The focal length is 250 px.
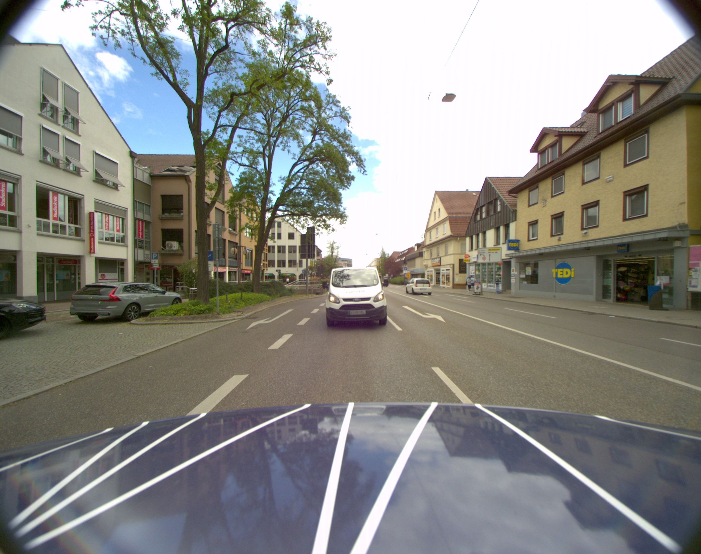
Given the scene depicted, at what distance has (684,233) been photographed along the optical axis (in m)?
10.0

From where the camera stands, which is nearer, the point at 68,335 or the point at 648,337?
the point at 648,337

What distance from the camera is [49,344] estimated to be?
7.25 meters

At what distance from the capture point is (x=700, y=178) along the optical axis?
10.1m

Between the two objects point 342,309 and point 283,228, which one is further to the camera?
point 283,228

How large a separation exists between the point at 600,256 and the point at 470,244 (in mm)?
15310

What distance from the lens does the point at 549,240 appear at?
17181mm

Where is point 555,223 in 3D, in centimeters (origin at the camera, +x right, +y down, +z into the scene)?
(1390, -382, 1684)

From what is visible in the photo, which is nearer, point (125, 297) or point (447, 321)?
point (447, 321)

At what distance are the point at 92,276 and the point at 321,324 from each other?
18.4 m

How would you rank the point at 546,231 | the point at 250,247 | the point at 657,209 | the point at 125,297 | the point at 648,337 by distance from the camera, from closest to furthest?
the point at 648,337 < the point at 125,297 < the point at 657,209 < the point at 546,231 < the point at 250,247

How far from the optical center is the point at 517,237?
20596 millimetres

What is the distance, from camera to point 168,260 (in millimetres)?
23590

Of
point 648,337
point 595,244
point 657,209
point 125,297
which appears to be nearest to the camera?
point 648,337

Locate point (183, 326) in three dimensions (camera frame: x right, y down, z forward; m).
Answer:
(-6.23, 1.75, 9.12)

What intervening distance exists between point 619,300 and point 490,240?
12.3 meters

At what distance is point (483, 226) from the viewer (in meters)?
25.6

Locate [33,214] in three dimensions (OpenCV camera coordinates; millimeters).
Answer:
(-17747, -3623, 13733)

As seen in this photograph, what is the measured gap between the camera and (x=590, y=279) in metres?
14.2

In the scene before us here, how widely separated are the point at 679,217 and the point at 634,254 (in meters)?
2.37

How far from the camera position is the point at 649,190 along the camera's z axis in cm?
1140

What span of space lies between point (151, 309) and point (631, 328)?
18.6 m

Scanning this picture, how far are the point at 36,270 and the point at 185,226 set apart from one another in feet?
35.7
